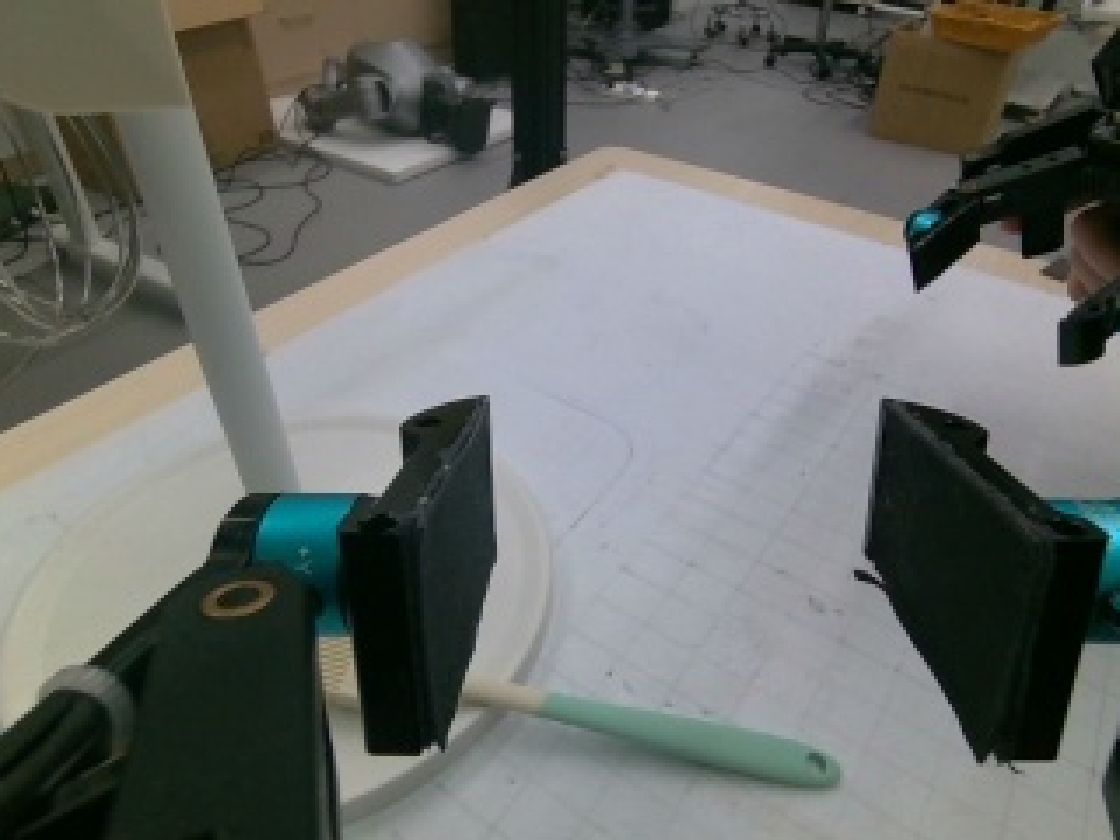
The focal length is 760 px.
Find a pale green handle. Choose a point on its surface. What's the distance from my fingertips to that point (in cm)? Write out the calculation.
Where the fingertips would meet: pixel (674, 468), depth ≈ 11.4 cm
Pale green handle: pixel (764, 757), depth ≈ 26.4 cm
Ahead = object depth − fingertip depth = 26.4 − 11.4 = 15.0 cm
Right of the fingertips ≈ 4.4 cm
Down from the fingertips ≈ 11.1 cm
Distance = √(ahead² + right² + down²) = √(15.0² + 4.4² + 11.1²) = 19.2 cm
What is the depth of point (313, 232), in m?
2.003
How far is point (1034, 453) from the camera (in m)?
0.414
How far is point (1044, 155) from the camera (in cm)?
32.0
